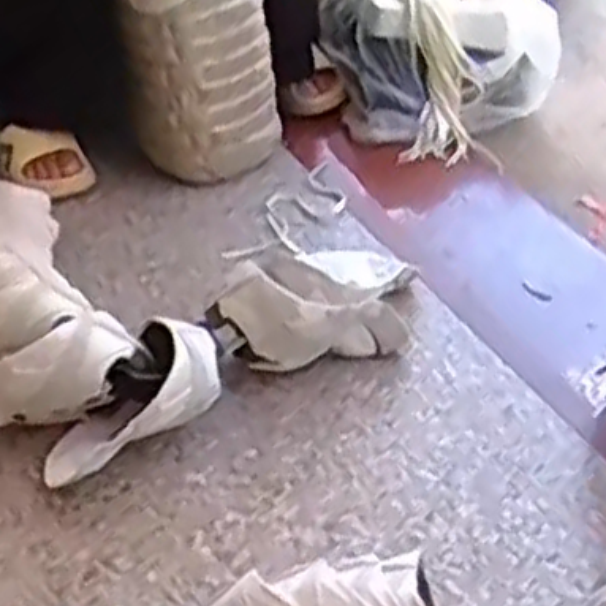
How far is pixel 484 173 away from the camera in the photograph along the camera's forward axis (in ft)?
5.051

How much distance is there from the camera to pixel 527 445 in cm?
110.9

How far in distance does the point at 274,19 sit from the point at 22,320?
60.5 centimetres

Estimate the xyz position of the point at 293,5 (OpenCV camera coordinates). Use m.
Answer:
(-0.013, -0.410, 1.531)

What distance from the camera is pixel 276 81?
157.1 centimetres

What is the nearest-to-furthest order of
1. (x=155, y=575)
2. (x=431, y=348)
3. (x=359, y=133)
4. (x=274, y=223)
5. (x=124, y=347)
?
(x=155, y=575) → (x=124, y=347) → (x=431, y=348) → (x=274, y=223) → (x=359, y=133)

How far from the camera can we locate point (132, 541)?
40.96 inches

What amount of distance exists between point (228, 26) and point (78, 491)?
63.9 centimetres

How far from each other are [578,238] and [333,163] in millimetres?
355

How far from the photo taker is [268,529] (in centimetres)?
104.4

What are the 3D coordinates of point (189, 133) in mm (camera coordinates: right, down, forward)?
(-150, -224, 1481)

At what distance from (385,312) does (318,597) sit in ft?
1.539

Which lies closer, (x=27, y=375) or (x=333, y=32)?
(x=27, y=375)

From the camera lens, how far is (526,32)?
156.0 cm

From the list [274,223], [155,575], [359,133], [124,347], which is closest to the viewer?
[155,575]

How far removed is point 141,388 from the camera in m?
1.144

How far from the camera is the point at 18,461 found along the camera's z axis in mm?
1132

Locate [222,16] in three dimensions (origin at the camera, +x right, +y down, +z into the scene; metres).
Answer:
(-0.101, -0.360, 1.404)

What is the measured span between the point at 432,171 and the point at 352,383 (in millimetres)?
472

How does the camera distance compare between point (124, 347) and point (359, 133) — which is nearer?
point (124, 347)

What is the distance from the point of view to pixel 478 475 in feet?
3.562

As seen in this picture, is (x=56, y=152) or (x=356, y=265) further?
(x=56, y=152)

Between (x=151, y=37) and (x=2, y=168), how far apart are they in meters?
0.306
